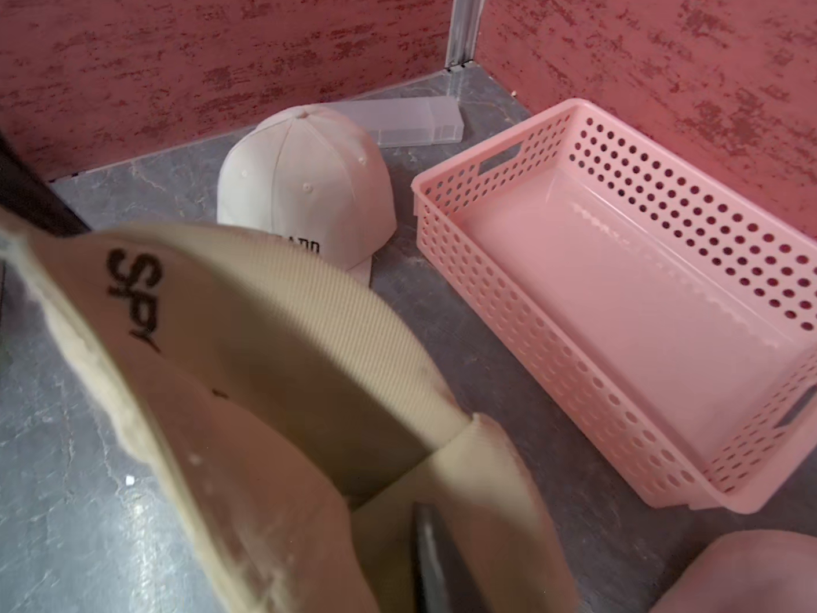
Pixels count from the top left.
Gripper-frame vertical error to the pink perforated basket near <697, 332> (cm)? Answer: down 10 centimetres
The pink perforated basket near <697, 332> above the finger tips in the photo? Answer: yes
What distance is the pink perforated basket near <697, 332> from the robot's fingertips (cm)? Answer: 43 centimetres
